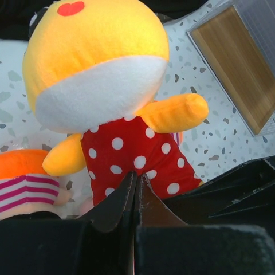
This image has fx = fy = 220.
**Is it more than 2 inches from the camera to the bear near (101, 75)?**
Yes.

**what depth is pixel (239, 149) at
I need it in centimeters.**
51

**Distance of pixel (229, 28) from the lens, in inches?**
21

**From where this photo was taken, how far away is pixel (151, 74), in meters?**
0.14

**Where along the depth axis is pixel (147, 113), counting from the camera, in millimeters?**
148

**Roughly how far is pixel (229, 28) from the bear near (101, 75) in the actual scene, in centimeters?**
54

